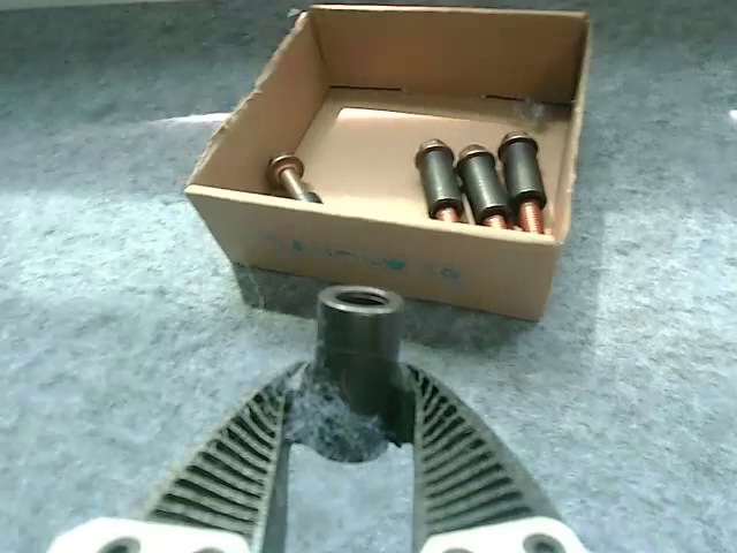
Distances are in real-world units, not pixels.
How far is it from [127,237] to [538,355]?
0.219 meters

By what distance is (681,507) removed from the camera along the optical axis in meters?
0.172

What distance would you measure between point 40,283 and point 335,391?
0.765 ft

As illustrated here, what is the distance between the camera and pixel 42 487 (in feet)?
0.668

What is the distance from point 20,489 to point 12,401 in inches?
1.69

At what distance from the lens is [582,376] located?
203 millimetres

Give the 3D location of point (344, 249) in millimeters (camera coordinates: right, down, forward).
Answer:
(-16, -12, 217)

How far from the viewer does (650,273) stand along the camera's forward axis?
0.226 metres

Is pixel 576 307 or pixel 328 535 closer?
pixel 328 535

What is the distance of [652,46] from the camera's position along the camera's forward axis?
1.059 feet

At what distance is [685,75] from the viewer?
30.2cm

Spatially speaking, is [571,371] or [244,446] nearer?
[244,446]

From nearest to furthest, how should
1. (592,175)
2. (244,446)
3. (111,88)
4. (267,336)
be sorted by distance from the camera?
(244,446) → (267,336) → (592,175) → (111,88)

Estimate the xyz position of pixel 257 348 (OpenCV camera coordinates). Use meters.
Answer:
(-0.055, 0.031, 0.229)

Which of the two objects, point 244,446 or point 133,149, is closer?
point 244,446

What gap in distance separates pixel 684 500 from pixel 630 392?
4.0cm

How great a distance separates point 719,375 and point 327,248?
0.160 meters

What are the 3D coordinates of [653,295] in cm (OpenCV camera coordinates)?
(11.4, 0.8, 22.0)

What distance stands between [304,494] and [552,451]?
9.1 cm

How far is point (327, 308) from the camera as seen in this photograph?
0.349 feet

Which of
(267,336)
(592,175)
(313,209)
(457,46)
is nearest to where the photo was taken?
(313,209)

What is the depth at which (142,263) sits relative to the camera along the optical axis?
26.9 centimetres

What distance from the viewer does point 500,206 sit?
9.34 inches
